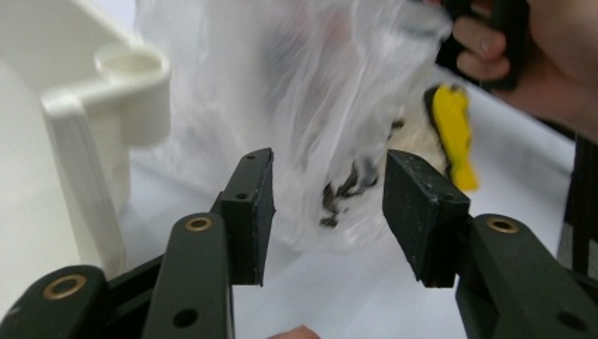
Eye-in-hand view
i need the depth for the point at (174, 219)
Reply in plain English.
It's about 146 mm away.
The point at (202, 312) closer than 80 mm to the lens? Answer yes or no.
yes
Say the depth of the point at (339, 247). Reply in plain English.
Roughly 159 mm from the viewpoint.
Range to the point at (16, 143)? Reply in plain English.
The depth is 148 mm.
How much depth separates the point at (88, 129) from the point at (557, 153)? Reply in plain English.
Around 230 mm, I think.
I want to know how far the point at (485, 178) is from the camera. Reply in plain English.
It's roughly 239 mm from the lens.
